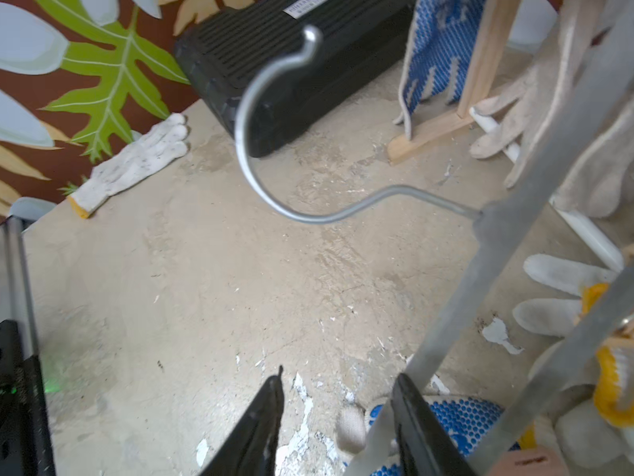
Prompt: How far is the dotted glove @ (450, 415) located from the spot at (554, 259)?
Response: Approx. 16 cm.

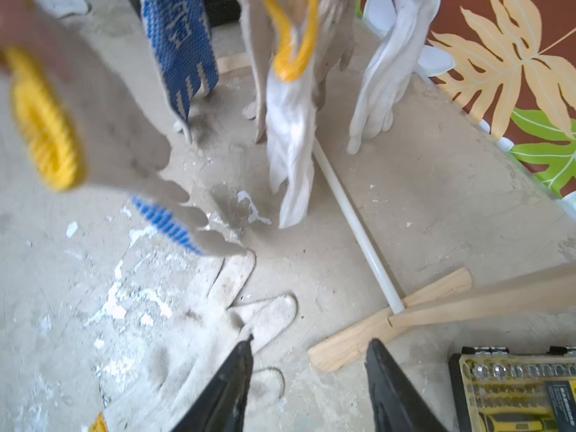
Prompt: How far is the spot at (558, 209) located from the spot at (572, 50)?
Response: Approx. 21 cm.

